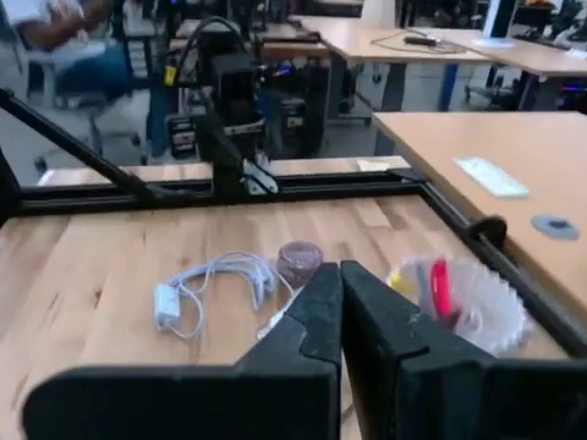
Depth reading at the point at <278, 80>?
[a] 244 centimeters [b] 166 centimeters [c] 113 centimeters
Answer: [a] 244 centimeters
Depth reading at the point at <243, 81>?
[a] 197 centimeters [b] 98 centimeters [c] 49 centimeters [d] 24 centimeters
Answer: [c] 49 centimeters
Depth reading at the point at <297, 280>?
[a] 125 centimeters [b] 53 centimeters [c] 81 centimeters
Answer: [b] 53 centimeters
